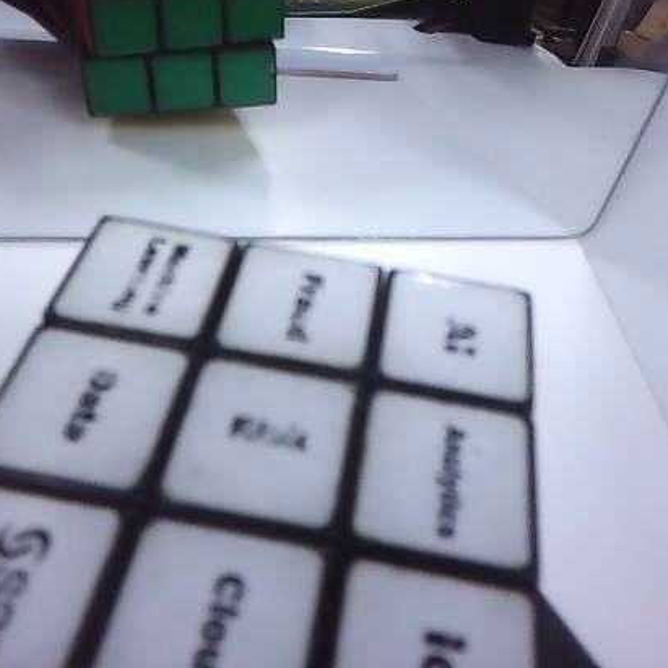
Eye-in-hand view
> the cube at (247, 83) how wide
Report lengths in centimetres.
1.6 centimetres.
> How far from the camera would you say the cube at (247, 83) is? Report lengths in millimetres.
217 millimetres.
